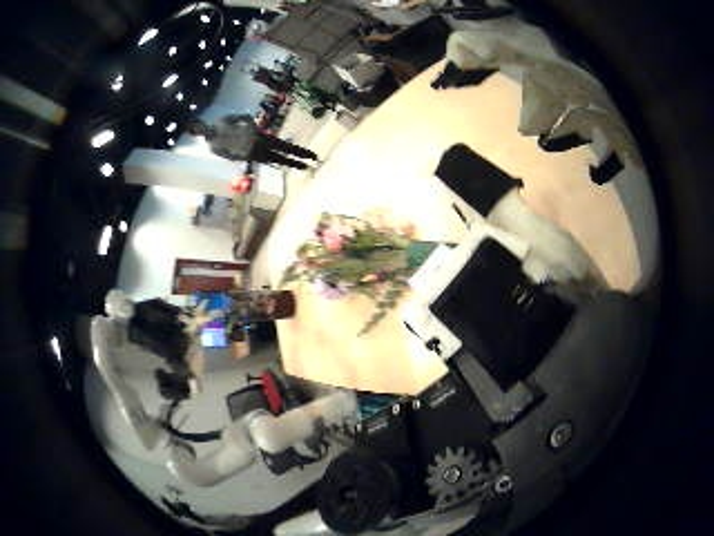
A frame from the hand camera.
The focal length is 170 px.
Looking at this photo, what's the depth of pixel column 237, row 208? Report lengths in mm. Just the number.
3152
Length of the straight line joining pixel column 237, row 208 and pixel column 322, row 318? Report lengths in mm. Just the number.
3820
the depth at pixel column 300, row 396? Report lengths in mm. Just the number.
1973
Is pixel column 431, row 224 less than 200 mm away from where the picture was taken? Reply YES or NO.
NO
